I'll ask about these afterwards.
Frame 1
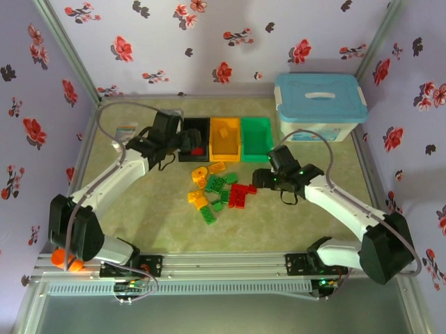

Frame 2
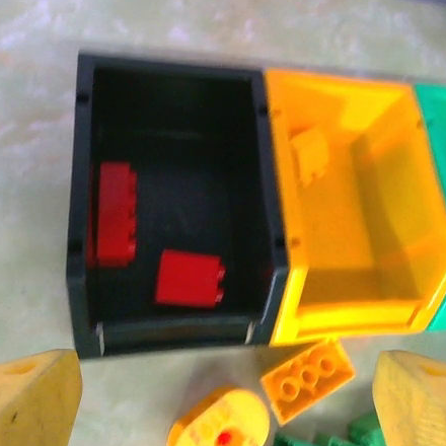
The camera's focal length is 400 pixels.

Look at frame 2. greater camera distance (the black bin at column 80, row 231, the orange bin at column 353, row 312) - The orange bin.
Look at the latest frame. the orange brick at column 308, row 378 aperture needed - 3cm.
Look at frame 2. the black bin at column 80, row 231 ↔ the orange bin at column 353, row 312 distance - 18cm.
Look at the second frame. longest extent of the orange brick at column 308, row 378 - 6cm.
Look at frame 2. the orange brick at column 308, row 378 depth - 27cm.
